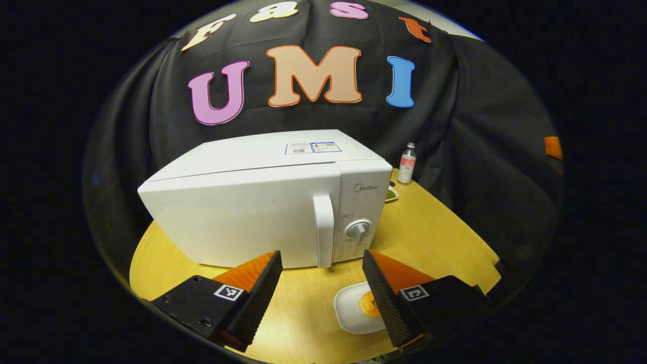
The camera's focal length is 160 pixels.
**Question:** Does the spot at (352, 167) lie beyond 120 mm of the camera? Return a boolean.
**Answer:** True

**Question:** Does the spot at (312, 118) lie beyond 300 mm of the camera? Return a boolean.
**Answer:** True

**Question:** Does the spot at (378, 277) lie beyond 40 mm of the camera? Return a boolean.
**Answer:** True

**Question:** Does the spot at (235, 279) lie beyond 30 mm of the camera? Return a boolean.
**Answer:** True

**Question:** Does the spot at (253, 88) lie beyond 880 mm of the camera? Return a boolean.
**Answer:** False

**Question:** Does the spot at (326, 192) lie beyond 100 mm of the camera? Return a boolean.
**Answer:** True

